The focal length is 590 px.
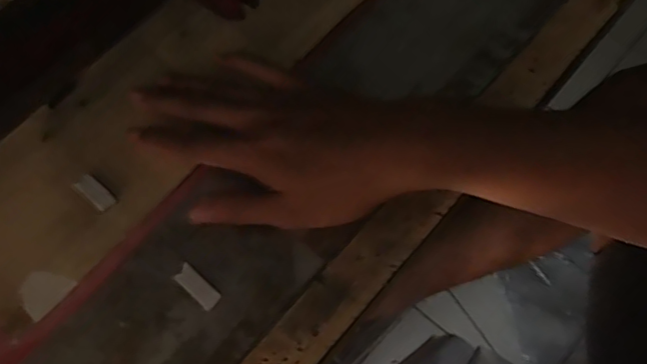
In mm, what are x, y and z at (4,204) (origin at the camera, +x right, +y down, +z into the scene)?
(-208, 15, 387)

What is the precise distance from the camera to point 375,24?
0.445m

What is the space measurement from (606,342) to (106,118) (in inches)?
19.43

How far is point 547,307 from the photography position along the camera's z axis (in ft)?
4.026

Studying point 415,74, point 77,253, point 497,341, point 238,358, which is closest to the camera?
point 238,358

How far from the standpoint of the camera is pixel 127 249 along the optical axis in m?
0.370

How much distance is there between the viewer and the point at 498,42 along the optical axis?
43.4 centimetres

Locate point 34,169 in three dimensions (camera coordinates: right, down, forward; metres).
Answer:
(-0.194, -0.008, 0.398)

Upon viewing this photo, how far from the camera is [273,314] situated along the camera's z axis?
349mm

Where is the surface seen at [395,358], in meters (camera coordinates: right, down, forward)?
(0.146, 0.355, 1.198)

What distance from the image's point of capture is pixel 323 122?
353mm

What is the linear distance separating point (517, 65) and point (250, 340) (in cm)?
26.6

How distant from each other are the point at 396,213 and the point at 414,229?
0.015m

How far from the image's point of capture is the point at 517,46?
17.03 inches

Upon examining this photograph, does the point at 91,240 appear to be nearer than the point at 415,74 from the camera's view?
Yes

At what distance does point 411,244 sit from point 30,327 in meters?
0.236

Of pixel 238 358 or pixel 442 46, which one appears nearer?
pixel 238 358

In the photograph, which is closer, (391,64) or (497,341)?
(391,64)

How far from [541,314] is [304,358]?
40.10 inches

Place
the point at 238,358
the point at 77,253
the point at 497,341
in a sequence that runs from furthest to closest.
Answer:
the point at 497,341, the point at 77,253, the point at 238,358

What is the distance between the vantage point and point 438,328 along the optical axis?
47.90 inches

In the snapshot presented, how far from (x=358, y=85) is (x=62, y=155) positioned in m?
0.206

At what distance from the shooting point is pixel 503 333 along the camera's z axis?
1185 millimetres
